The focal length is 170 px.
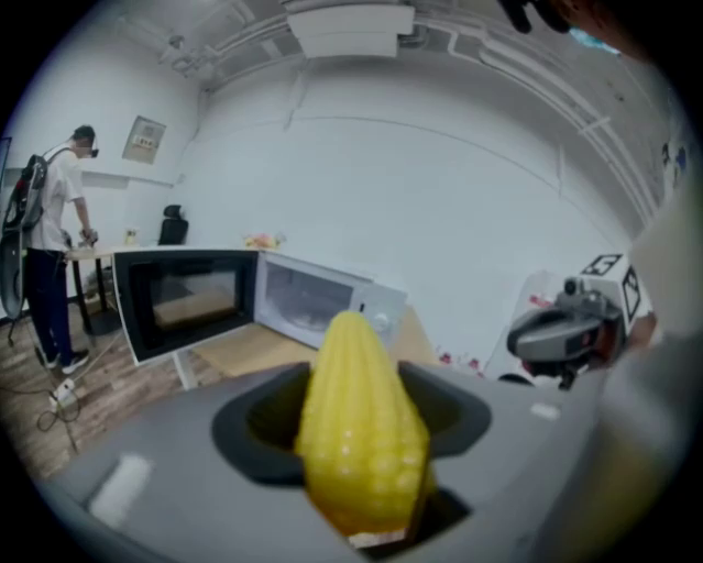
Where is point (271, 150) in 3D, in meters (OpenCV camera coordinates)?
(-0.729, -1.195, 1.186)

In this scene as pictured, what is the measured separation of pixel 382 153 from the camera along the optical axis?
3.338 ft

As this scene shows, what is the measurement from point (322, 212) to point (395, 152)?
2.294 feet

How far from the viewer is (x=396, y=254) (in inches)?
44.12

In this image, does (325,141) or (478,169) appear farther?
(325,141)

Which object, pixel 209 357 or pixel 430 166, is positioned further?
pixel 430 166

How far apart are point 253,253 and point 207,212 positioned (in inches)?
72.46

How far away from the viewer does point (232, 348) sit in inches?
14.52

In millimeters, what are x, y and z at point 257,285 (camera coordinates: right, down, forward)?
(-282, 12, 462)

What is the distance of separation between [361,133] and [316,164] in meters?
0.425

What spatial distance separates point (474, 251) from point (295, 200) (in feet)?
4.585

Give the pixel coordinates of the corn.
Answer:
[361,432]

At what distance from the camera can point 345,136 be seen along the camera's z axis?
1.044 m

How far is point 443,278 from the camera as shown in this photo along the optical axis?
1.075 meters

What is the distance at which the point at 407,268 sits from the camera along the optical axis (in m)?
1.120

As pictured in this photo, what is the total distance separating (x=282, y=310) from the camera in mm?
534

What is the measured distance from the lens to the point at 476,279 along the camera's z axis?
1023mm

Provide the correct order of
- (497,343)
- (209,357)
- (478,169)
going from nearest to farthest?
(209,357) → (478,169) → (497,343)
